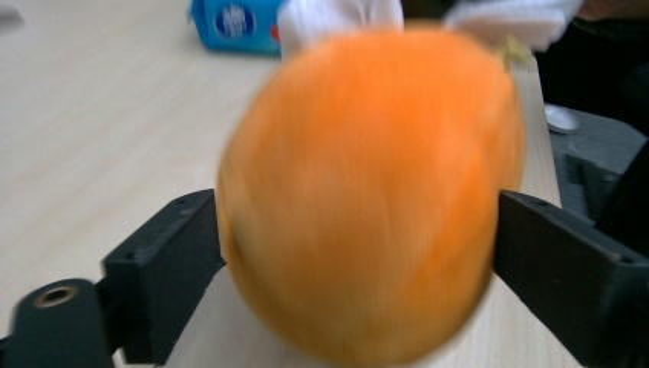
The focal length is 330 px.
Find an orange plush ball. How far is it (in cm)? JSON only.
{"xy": [372, 158], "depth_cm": 8.2}
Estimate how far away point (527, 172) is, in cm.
24.5
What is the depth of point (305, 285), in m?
0.081
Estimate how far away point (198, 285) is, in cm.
8.1
